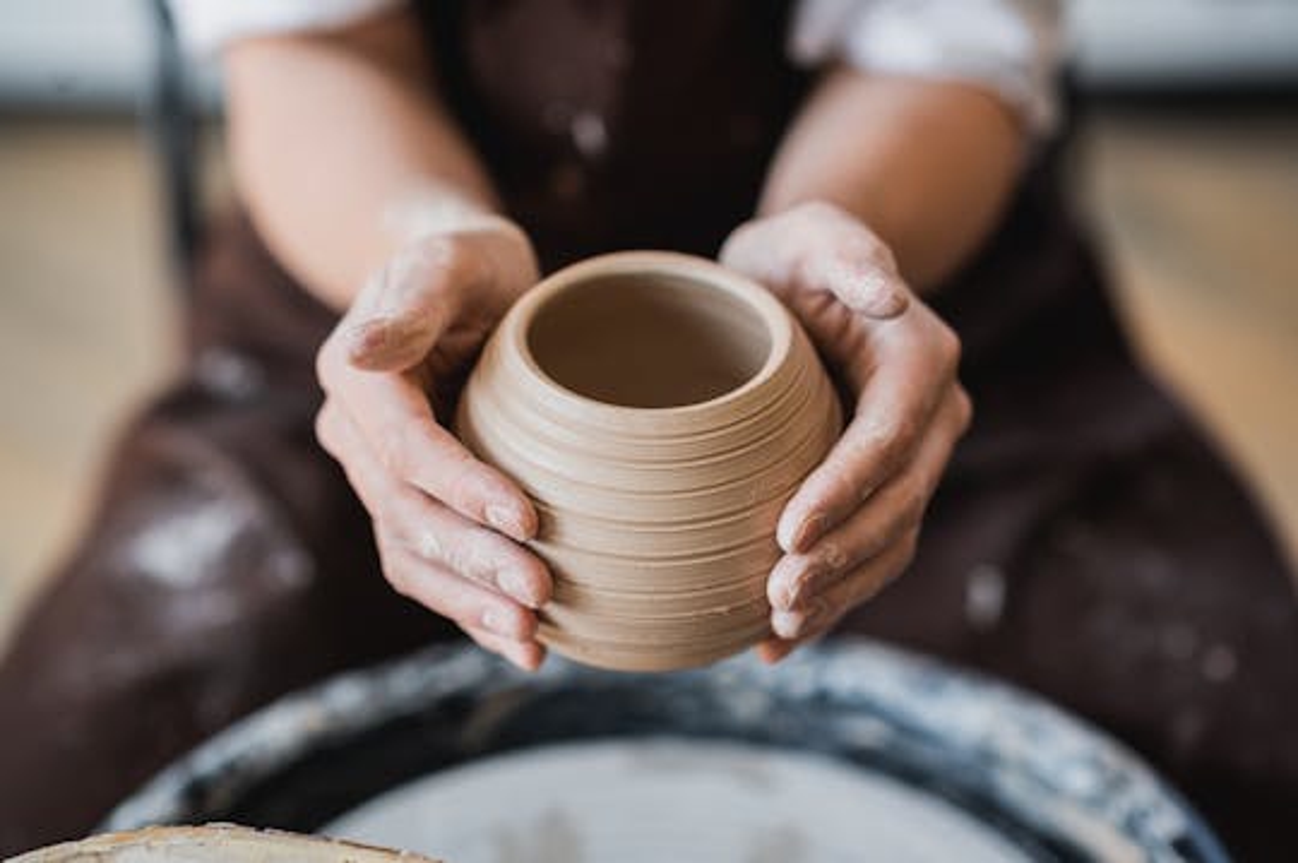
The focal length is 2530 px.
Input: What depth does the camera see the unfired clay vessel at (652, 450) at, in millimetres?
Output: 807
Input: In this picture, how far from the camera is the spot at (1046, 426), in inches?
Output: 45.0
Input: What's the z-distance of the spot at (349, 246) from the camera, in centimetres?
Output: 103.9
